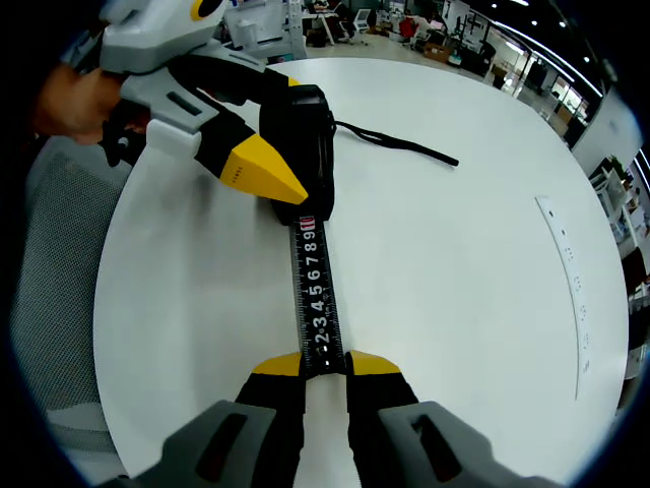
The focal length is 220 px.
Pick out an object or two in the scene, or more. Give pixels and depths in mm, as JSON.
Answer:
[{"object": "case", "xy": [304, 133], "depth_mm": 106}]

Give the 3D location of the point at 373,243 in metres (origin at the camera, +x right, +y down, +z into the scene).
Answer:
(0.033, -0.006, 0.155)

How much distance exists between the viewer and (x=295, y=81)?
0.135 metres

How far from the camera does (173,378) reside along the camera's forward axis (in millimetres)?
112

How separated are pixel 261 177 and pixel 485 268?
7.07 inches

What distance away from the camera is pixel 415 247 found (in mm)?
153

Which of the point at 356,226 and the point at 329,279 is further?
the point at 356,226

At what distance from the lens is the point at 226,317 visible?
0.439 feet

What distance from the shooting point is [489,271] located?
144 millimetres

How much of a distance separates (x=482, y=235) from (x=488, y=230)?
0.035 feet

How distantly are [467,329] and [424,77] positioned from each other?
473 millimetres

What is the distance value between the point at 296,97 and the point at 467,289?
7.02 inches

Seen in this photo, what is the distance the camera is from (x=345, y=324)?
13.2cm

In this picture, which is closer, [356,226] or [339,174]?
[356,226]

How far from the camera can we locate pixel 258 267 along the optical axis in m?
0.149

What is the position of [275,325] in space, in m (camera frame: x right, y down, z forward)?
(-0.034, 0.049, 0.132)

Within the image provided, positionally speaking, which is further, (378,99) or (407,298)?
(378,99)

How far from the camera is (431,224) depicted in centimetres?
16.2
